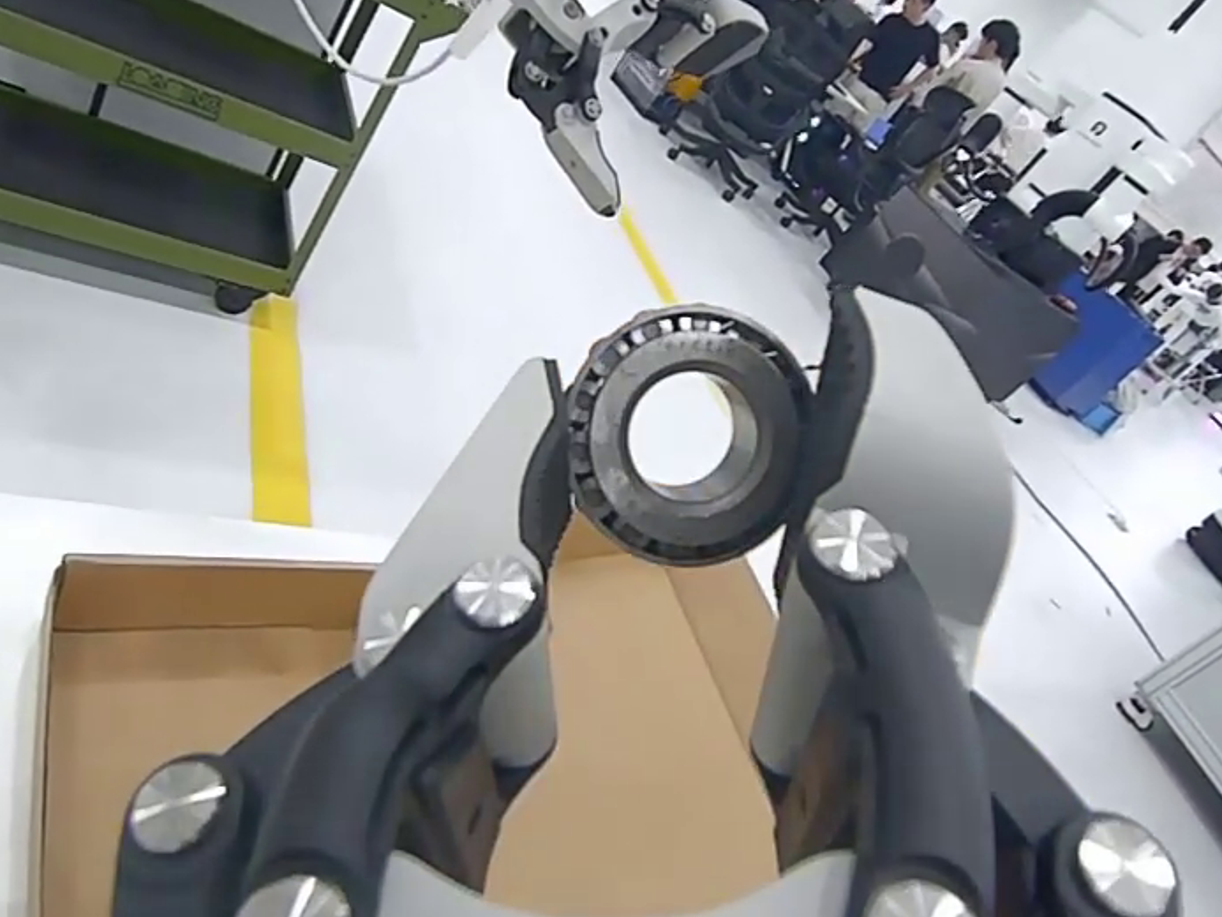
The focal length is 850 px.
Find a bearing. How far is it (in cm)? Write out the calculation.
Pixel: (764, 464)
Endpoints: (656, 563), (707, 307)
Apparent size = √((707 - 656)² + (563 - 307)²) = 261 px
Actual size ≈ 3.8 cm
Depth = focal length · actual size / apparent size = 850 · 3.8 / 261 = 12.4 cm
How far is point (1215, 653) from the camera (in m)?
2.302
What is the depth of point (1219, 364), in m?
5.633
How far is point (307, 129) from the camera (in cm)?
140.3
